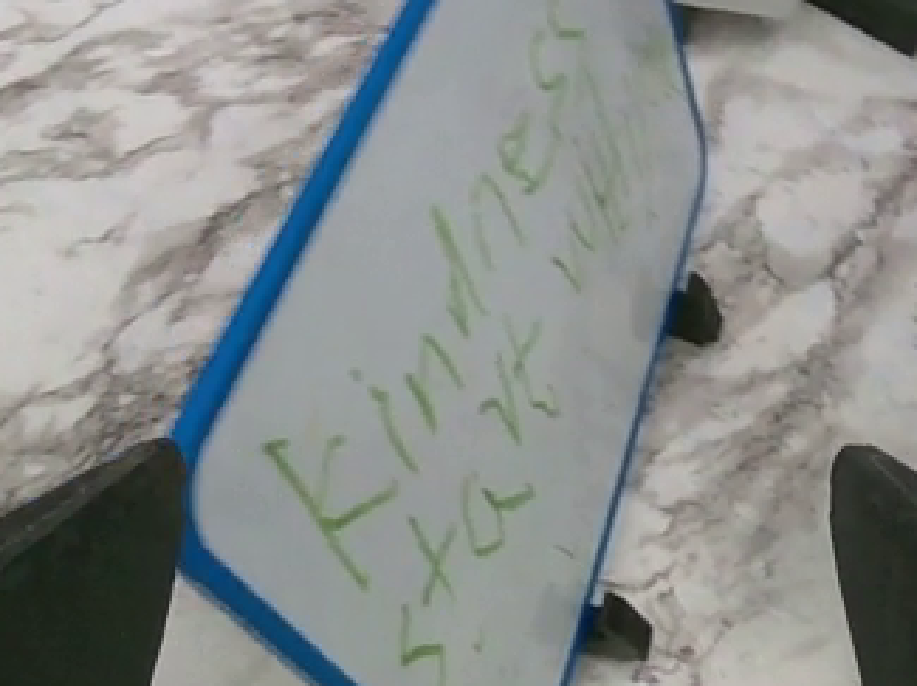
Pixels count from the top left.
Question: how far sideways is the board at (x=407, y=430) from the tool tip
Answer: 29 mm left.

Question: Report the distance the board lies ahead of the fingertips along the gripper's heading.
Answer: Around 69 mm to go.

